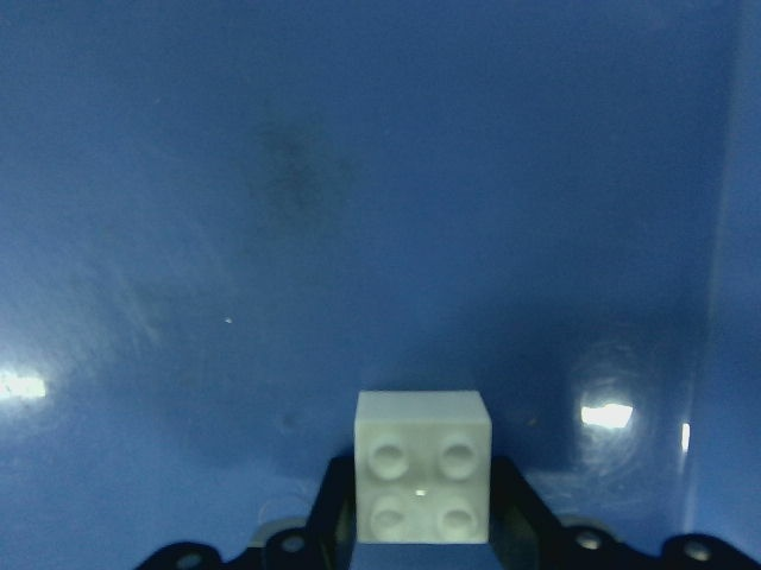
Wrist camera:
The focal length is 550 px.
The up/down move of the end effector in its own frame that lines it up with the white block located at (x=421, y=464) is 1.9 centimeters up.
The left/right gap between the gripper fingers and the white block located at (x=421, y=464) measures 0.3 centimeters to the left.
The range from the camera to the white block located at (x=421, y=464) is 13.1 centimeters.
